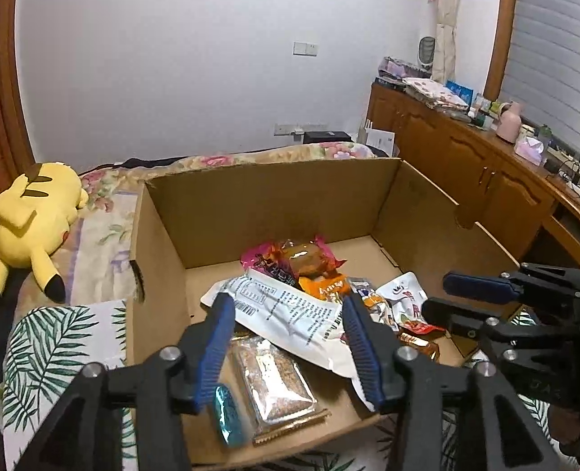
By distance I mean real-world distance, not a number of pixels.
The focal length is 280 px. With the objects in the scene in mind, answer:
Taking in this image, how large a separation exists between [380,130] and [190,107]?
4.349 ft

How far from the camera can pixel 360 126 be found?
209.3cm

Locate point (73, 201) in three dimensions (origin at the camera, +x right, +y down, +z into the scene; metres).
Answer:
(-0.691, -0.103, 0.679)

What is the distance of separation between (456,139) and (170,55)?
174.4cm

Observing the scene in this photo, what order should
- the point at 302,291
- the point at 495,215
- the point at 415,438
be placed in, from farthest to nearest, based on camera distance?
the point at 495,215 > the point at 302,291 > the point at 415,438

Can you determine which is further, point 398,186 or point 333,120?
point 333,120

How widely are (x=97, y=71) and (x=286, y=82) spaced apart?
126.2cm

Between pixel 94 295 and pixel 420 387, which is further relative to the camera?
pixel 94 295

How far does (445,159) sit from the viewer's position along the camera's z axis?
139.9 centimetres

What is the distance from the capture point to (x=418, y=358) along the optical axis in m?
0.074

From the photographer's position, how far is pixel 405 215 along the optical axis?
32.9 cm

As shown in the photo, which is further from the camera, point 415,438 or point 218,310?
point 218,310

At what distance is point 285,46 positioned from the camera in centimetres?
149.5

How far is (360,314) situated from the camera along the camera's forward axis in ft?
0.333

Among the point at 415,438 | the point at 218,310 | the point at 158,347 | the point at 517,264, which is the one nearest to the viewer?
the point at 415,438

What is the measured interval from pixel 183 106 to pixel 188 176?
1.624 m

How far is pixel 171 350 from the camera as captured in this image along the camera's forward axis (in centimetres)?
7.7

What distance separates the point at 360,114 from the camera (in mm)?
2029

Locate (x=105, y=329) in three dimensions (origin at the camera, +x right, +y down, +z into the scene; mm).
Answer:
(-196, 101, 235)

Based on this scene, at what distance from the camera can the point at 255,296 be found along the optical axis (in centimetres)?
26.6

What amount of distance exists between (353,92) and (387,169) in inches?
74.07

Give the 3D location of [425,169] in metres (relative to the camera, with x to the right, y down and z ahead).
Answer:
(0.868, -0.420, 1.579)

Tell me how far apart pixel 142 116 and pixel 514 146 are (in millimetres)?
2209
